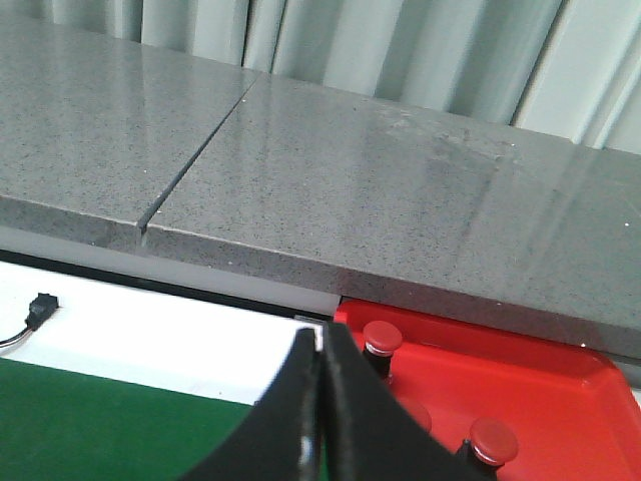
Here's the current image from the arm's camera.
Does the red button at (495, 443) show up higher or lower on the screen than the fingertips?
lower

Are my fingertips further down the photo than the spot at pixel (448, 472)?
no

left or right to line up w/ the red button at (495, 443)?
right

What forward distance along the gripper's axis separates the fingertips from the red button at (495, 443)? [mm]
211

